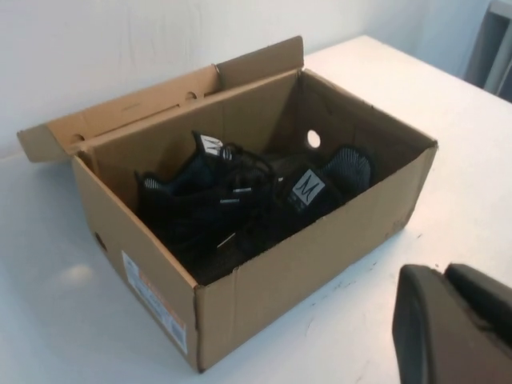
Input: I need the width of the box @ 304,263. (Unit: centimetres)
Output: It measures about 33.8 cm.
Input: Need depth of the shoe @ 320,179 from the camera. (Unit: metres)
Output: About 0.476 m from the camera.
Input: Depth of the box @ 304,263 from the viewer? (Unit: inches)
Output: Estimated at 18.0 in.
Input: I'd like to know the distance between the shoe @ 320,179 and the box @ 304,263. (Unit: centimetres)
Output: Roughly 8.4 cm in a straight line.
